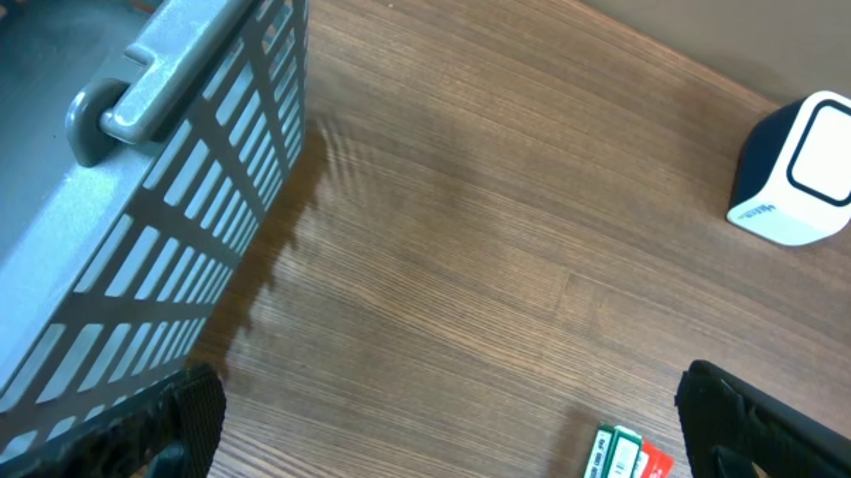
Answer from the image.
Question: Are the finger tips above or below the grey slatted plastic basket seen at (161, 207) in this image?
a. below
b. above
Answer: a. below

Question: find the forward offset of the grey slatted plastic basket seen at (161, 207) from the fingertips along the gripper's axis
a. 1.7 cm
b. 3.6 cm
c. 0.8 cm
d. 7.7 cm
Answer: d. 7.7 cm

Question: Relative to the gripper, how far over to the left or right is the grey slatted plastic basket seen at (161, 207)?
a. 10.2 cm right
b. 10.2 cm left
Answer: b. 10.2 cm left

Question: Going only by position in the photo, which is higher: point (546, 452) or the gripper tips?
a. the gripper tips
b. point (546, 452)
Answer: a. the gripper tips

